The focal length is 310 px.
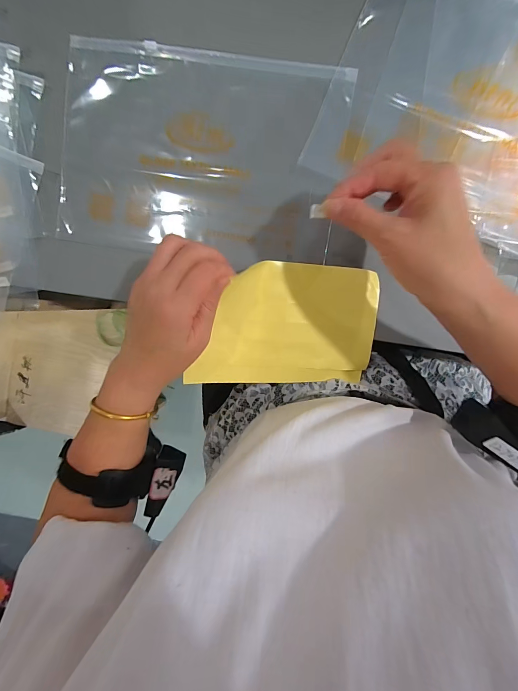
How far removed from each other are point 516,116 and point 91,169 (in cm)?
43.3

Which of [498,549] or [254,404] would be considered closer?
[498,549]

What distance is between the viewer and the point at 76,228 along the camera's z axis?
35.5 centimetres

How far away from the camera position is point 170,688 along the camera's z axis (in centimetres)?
13.9

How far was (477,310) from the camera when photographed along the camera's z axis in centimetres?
20.2

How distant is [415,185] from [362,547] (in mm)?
227

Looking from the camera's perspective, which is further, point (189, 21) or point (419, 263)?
point (189, 21)

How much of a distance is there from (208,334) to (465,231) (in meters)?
0.20

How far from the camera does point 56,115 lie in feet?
1.08

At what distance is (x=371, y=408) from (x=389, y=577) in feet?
0.49

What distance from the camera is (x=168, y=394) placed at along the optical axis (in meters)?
1.10

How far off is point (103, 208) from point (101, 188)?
0.02m

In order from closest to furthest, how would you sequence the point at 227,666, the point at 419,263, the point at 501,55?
the point at 227,666 → the point at 419,263 → the point at 501,55

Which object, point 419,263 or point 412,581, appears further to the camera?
point 419,263

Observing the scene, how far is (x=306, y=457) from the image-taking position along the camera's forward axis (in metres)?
0.26

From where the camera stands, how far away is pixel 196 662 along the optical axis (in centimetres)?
14.6

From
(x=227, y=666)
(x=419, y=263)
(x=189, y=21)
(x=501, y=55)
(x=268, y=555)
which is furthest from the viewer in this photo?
(x=189, y=21)

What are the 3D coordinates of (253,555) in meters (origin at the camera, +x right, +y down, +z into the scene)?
(-0.003, 0.123, 0.183)

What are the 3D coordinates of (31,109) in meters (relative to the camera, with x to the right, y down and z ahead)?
(-0.237, -0.245, 0.325)

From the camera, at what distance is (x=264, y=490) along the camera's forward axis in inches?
8.37

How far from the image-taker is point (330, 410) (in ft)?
0.96

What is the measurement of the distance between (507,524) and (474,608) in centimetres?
5.0

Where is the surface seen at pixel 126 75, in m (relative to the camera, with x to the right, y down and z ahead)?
(-0.135, -0.273, 0.316)
